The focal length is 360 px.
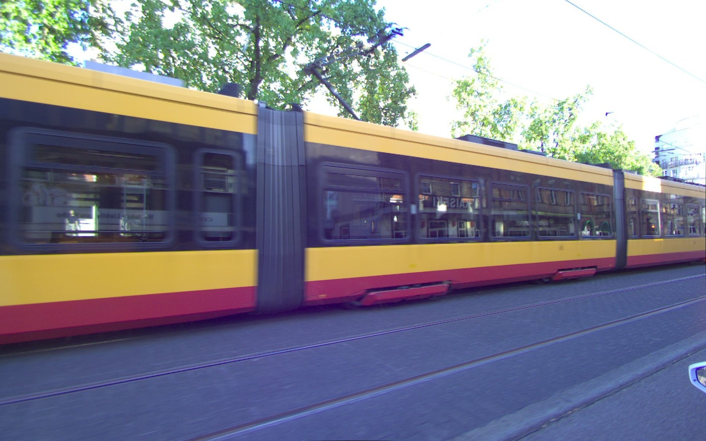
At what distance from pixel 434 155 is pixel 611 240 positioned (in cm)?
767

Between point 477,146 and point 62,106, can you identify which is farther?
point 477,146

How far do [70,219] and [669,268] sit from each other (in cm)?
1657

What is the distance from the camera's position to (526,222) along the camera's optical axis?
41.4ft

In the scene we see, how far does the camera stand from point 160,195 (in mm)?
6864

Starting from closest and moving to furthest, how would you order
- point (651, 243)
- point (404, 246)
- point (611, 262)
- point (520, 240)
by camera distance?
point (404, 246) → point (520, 240) → point (611, 262) → point (651, 243)

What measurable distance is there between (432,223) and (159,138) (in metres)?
4.87

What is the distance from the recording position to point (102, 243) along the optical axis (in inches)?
166

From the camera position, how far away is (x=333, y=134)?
6.07 metres

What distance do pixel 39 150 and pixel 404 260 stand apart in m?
6.21

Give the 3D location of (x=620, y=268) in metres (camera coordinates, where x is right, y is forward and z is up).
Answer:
(9.24, 12.62, -1.52)

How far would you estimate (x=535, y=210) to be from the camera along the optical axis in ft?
29.9

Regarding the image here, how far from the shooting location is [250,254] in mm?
5159

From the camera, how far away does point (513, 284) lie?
896 cm

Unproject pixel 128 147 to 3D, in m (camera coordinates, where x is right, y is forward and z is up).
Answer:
(-2.78, 4.44, 0.90)

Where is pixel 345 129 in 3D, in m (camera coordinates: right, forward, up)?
(-0.18, 6.10, 1.52)

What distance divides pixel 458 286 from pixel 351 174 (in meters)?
3.26

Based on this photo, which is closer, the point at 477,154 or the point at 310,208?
the point at 310,208

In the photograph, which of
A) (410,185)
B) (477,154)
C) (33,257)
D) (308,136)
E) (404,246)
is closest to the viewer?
(33,257)

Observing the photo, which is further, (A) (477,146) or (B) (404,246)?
(A) (477,146)

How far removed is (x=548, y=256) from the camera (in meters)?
9.27

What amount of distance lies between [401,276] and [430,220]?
48.7 inches

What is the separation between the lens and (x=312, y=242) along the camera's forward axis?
227 inches
